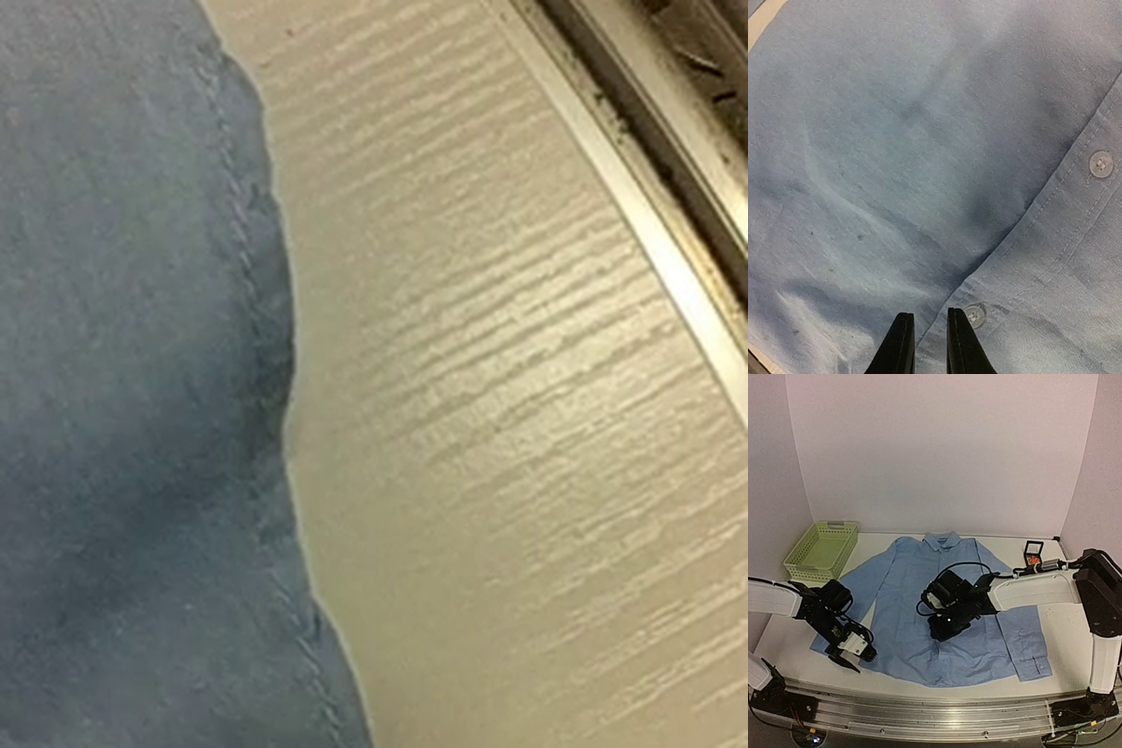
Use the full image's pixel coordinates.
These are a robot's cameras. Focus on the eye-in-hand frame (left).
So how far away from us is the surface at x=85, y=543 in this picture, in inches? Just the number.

4.7

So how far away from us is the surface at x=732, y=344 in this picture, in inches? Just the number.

4.9

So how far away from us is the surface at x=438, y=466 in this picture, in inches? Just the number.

4.8

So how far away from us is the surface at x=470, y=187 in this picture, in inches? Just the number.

5.1

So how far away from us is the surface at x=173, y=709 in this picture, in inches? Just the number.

4.5

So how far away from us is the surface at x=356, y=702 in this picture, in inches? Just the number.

4.5

